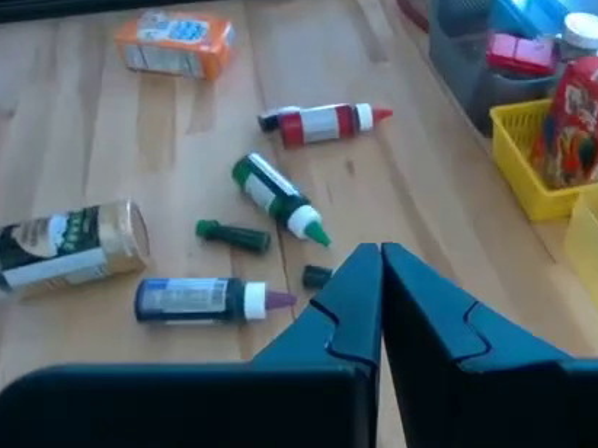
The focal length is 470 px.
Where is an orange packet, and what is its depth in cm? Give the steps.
Location: (173, 42)
Edge pixels: (117, 34), (232, 50)
Span in the image = √((232 − 117)² + (50 − 34)²) = 116 px
Real span ≈ 13.4 cm
Distance from the camera = focal length × real span ÷ span in the image = 470 × 13.4 ÷ 116 = 54.3 cm
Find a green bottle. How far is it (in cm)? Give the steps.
Location: (261, 181)
Edge pixels: (271, 216), (296, 188)
Span in the image = √((296 − 271)² + (216 − 188)²) = 38 px
Real span ≈ 3.3 cm
Distance from the camera = focal length × real span ÷ span in the image = 470 × 3.3 ÷ 38 = 40.8 cm
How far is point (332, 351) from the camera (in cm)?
6.0
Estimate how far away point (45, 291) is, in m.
0.39
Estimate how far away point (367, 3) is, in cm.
69.2
